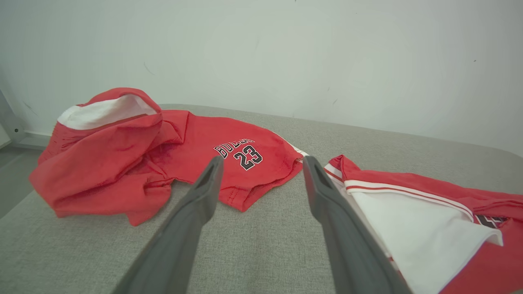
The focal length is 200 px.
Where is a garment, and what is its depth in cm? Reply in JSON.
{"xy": [128, 146], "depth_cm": 21.0}
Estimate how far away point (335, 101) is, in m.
0.629
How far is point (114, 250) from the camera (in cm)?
18.2
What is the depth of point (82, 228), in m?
0.196
